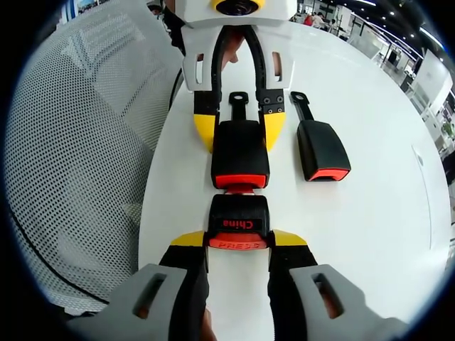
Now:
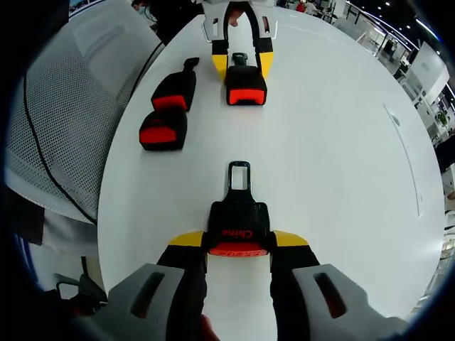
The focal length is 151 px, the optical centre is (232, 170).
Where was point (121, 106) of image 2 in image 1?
[145, 151]
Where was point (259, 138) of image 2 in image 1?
[332, 219]
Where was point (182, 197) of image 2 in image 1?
[260, 292]
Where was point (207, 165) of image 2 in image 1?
hidden
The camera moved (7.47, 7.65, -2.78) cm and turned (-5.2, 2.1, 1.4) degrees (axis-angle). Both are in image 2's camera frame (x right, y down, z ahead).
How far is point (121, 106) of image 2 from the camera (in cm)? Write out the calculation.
Same point in image 1: (145, 151)
Lens distortion: too large to triangulate
Estimated depth ≈ 20.4 cm
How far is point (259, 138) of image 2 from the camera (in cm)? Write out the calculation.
Same point in image 1: (332, 219)
Lens distortion: too large to triangulate
Estimated depth ≈ 17.1 cm
